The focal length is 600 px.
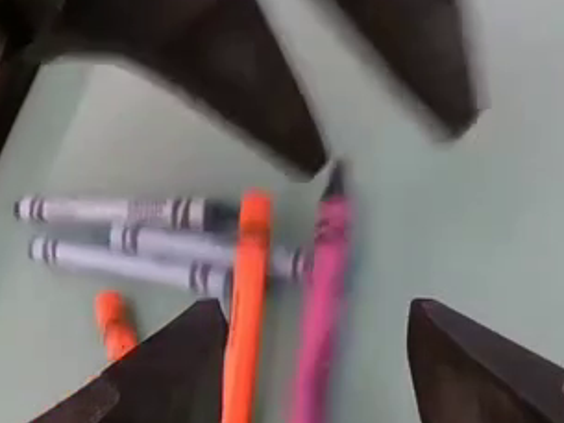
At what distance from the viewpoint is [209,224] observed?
0.610 feet

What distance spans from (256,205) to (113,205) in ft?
0.188

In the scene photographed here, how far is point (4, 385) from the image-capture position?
19.2 cm

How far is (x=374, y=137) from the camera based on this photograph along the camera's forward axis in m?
0.185

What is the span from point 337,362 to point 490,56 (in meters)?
0.102

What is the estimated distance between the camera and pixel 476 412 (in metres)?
0.080

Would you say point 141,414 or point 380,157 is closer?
point 141,414

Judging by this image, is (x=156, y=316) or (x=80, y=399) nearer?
(x=80, y=399)

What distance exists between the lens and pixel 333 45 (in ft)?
0.672

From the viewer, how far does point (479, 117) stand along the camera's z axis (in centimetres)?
17.5

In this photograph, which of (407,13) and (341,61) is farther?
(341,61)

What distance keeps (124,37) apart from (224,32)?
27 millimetres

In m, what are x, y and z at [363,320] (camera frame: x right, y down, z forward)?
(0.022, 0.029, 0.162)

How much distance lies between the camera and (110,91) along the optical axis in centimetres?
23.4

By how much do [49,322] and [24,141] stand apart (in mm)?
82

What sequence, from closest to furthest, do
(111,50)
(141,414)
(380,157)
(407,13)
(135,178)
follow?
(141,414) < (407,13) < (111,50) < (380,157) < (135,178)

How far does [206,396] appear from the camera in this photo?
0.085 m

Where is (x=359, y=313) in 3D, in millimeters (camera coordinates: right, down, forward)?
(21, 28, 163)

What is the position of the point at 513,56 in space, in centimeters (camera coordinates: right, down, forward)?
(6.8, -4.6, 18.0)

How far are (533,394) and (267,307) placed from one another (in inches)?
4.23

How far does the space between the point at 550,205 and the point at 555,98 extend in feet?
0.108

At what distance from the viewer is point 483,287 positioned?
0.507ft

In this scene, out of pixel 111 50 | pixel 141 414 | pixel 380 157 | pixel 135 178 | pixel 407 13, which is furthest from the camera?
pixel 135 178
